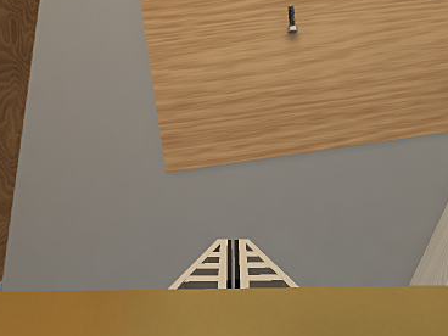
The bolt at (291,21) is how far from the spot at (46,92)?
Around 0.243m, point to point.
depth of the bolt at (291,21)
About 0.361m from the camera.
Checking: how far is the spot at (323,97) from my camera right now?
0.368m.
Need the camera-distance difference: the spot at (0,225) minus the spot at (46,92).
It's 0.258m farther away.
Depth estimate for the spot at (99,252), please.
Roughly 0.373m.
